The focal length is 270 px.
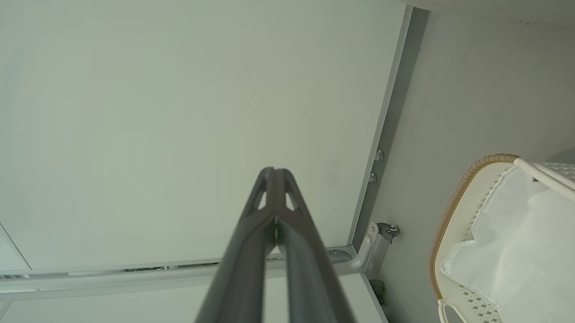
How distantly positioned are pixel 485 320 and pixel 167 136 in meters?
0.791

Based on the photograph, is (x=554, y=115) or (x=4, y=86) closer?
(x=554, y=115)

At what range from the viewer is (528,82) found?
18.89 inches

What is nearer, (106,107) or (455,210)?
(455,210)

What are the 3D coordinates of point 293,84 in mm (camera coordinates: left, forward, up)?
(-16, 699, 202)

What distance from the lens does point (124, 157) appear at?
698 millimetres

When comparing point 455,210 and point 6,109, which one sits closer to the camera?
point 455,210

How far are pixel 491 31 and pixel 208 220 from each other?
0.862 meters

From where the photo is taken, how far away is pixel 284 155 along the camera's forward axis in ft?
2.602

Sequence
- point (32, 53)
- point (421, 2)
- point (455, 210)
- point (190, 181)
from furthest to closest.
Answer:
point (190, 181)
point (32, 53)
point (455, 210)
point (421, 2)

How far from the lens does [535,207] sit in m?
0.392

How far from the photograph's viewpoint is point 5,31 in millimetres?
503

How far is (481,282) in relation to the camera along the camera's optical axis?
464 mm

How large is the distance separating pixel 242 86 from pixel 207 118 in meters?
0.126

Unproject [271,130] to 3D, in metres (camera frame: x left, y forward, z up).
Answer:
(0.045, 0.750, 0.089)

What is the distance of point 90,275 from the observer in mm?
821

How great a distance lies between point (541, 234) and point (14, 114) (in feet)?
3.512

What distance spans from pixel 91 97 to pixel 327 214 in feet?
2.552

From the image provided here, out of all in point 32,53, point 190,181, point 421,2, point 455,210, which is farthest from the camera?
point 190,181

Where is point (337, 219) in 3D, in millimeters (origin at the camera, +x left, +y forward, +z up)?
(-179, 947, -206)

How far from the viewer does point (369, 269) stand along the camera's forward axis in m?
0.929

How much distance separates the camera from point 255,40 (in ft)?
2.098

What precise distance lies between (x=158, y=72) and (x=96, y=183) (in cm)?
37.4
